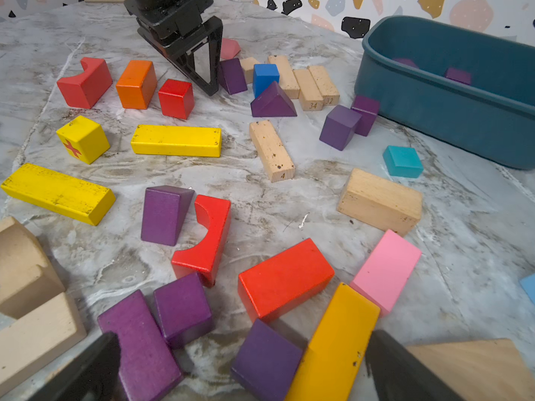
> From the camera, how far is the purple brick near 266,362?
13.4 cm
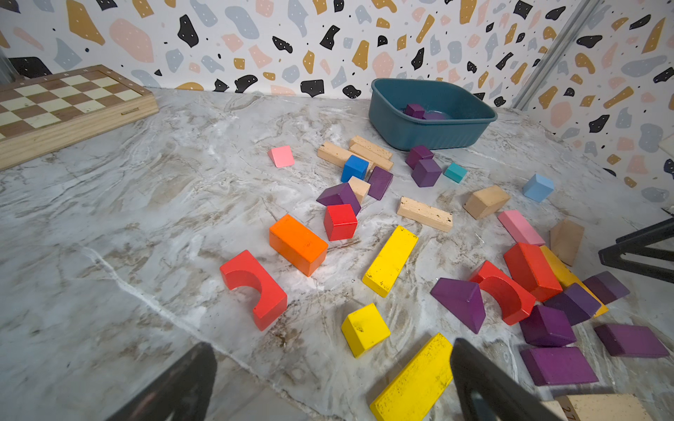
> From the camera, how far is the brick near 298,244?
23.0 cm
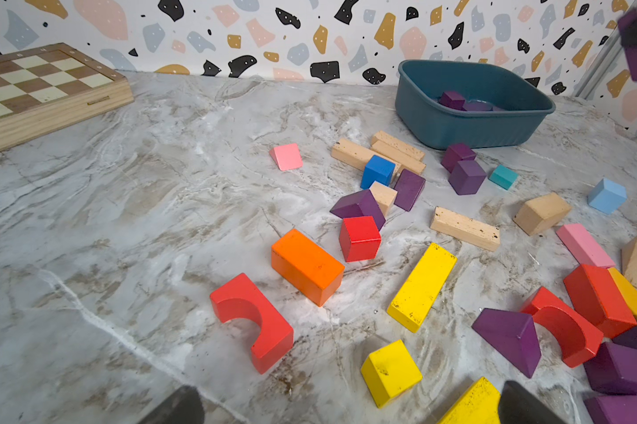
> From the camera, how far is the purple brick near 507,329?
24.2 cm
